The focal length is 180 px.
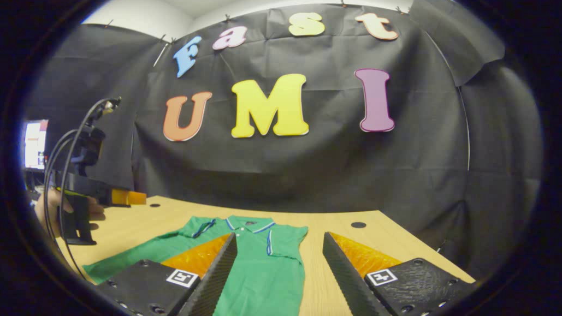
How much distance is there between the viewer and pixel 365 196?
650mm

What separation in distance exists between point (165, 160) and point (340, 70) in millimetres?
1023

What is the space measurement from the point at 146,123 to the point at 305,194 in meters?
1.017

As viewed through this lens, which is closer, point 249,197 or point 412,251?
point 412,251

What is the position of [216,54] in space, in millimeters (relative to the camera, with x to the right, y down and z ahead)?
(-386, -702, 809)

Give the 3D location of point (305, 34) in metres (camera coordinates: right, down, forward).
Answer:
(0.126, -0.736, 0.688)

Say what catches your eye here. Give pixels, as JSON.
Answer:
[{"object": "white wall", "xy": [137, 12]}]

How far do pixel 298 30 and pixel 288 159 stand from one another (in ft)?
2.610

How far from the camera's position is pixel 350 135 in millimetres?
637

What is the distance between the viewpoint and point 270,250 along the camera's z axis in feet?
1.260

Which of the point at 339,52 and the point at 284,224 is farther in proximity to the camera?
the point at 339,52

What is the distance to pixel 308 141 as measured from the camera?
683 millimetres

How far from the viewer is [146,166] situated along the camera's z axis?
32.80 inches

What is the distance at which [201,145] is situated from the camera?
77.9cm

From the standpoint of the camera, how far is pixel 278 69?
72.4 centimetres

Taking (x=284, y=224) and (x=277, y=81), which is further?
(x=277, y=81)

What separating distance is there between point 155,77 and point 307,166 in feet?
3.994

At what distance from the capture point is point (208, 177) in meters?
0.771
